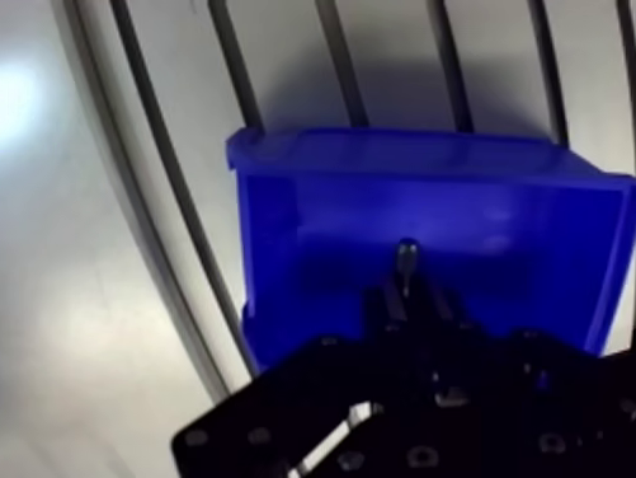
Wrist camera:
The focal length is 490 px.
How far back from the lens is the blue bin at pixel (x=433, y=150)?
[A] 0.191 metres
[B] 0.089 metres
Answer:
[A]
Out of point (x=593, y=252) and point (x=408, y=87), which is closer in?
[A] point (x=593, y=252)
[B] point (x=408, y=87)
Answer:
[A]
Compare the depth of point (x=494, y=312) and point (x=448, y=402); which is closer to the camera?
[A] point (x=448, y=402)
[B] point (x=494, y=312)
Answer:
[A]
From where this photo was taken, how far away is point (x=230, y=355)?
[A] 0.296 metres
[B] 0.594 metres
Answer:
[A]
